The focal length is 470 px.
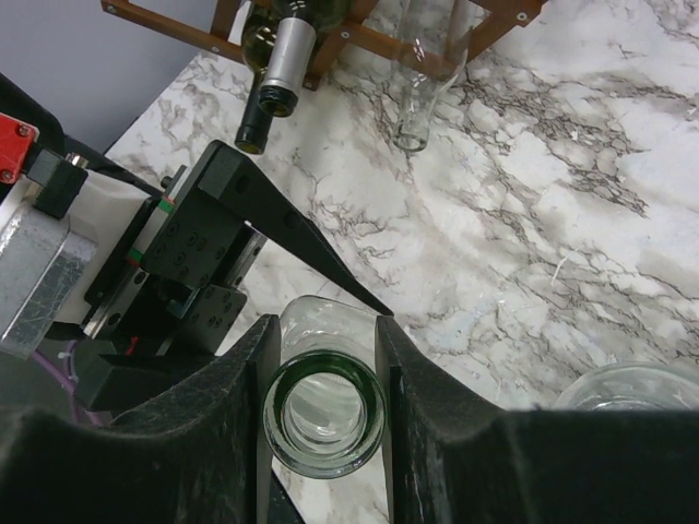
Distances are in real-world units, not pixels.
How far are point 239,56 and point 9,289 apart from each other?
42.9 cm

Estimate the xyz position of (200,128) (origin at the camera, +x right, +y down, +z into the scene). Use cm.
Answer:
(-18.8, -16.8, 59.6)

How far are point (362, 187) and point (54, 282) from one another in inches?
14.13

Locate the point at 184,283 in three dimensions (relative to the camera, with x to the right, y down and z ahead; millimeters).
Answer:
(-74, 10, 211)

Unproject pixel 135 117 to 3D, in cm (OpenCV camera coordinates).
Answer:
(-31.5, -21.3, 69.6)

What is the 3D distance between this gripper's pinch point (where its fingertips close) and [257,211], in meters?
0.074

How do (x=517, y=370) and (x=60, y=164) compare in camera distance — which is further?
(x=517, y=370)

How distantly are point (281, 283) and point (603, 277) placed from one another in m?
0.291

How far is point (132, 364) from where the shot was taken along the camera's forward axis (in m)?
0.190

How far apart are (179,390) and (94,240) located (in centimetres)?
8.4

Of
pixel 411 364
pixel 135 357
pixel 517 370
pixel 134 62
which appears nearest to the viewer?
pixel 411 364

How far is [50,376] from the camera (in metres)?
0.570

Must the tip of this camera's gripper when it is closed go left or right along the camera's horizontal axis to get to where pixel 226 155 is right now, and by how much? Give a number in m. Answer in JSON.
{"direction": "left", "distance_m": 0.043}

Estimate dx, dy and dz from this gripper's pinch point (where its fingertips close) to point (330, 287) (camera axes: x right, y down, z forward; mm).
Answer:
(-13, 5, 309)

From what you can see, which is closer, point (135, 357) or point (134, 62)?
point (135, 357)

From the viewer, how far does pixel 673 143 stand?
375 millimetres

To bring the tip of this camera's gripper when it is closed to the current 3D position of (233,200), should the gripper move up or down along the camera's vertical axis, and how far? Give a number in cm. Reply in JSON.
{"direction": "up", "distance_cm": 4.5}

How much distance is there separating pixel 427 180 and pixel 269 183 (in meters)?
0.277

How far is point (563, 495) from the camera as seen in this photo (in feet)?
0.105

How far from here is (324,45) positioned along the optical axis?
1.481ft

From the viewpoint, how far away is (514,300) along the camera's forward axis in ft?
1.272

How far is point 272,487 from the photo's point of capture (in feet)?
1.388

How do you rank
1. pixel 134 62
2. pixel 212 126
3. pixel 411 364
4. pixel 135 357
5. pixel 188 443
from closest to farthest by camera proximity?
pixel 188 443 → pixel 411 364 → pixel 135 357 → pixel 212 126 → pixel 134 62

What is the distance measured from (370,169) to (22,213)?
373mm

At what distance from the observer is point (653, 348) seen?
34.0cm

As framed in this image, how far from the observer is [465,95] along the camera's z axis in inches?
18.14

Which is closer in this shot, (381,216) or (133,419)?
(133,419)
